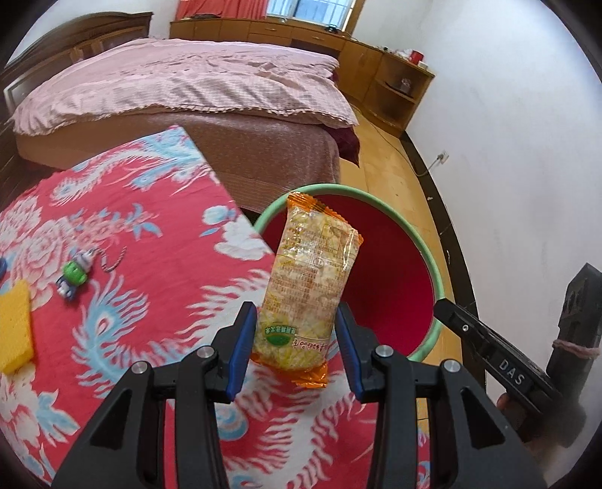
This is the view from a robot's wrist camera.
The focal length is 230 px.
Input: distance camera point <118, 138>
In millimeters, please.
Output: 531 mm.
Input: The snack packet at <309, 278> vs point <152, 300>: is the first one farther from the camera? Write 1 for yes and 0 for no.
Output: 0
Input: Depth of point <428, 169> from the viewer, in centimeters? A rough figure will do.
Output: 144 cm.
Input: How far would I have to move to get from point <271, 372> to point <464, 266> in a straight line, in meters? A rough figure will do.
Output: 1.19 m.
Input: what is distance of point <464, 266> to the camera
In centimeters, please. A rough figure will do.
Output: 95 cm.
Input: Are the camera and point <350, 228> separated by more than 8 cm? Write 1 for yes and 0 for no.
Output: 1
